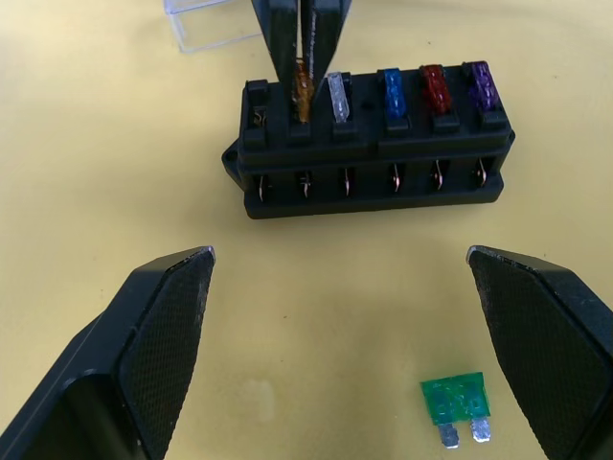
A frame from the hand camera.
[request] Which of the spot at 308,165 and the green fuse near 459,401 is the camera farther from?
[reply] It would be the spot at 308,165.
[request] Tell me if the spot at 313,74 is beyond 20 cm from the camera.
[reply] nope
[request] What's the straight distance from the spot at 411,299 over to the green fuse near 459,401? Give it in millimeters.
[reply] roughly 34 mm
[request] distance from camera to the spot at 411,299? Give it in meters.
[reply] Roughly 0.129 m from the viewpoint.
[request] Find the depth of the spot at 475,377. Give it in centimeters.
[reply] Estimated at 11.0 cm.
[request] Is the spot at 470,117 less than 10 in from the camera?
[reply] yep
